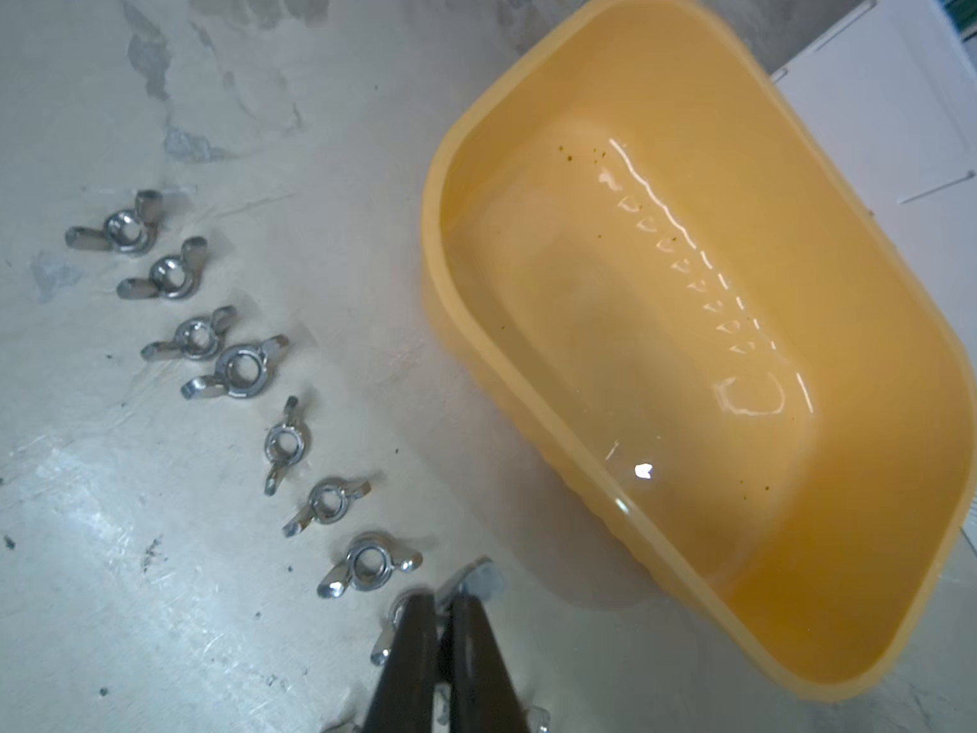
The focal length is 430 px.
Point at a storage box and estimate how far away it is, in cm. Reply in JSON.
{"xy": [499, 371], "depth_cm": 13.9}
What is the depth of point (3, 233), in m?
0.163
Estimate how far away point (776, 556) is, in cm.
22.3
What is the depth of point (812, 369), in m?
0.235
